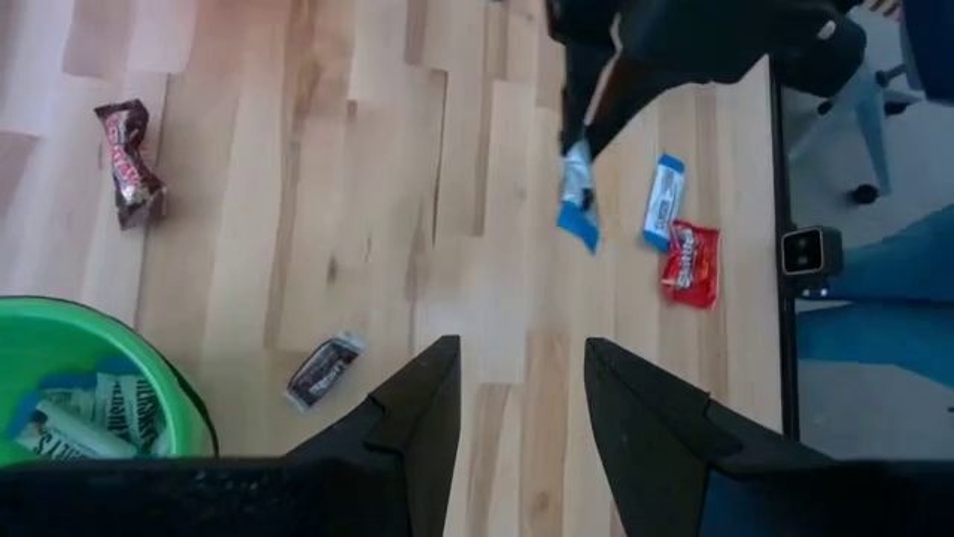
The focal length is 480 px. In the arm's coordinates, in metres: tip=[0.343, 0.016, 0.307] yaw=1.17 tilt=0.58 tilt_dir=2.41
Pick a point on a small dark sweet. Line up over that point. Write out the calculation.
Small dark sweet: pixel (140, 188)
Where the gripper would land: (417, 365)
Error right in the picture ≈ -0.213 m
Error up in the picture ≈ 0.128 m
Picture right, in the arm's axes = (cos(yaw), sin(yaw)) = (cos(1.17), sin(1.17)) = (0.390, 0.921)
Picture up, in the arm's axes = (-sin(yaw), cos(yaw)) = (-0.921, 0.390)
Move = error right × picture right + error up × picture up = -0.213 × (0.390, 0.921) + 0.128 × (-0.921, 0.390) = (-0.201, -0.146) m
Target = tip + move = (0.343, 0.016) + (-0.201, -0.146) = (0.142, -0.130) m
Distance to move = √((-0.201)² + (-0.146)²) = 0.248 m
Already lined up (within 0.02 m)? 0.248 ≥ 0.02, so no
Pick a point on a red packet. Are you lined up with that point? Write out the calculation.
Red packet: pixel (690, 270)
Where the gripper would land: (417, 365)
Error right in the picture ≈ 0.258 m
Error up in the picture ≈ 0.090 m
Picture right, in the arm's axes = (cos(yaw), sin(yaw)) = (cos(1.17), sin(1.17)) = (0.390, 0.921)
Picture up, in the arm's axes = (-sin(yaw), cos(yaw)) = (-0.921, 0.390)
Move = error right × picture right + error up × picture up = 0.258 × (0.390, 0.921) + 0.090 × (-0.921, 0.390) = (0.018, 0.273) m
Target = tip + move = (0.343, 0.016) + (0.018, 0.273) = (0.361, 0.289) m
Distance to move = √(0.018² + 0.273²) = 0.274 m
Lined up (within 0.02 m)? 0.274 ≥ 0.02, so no
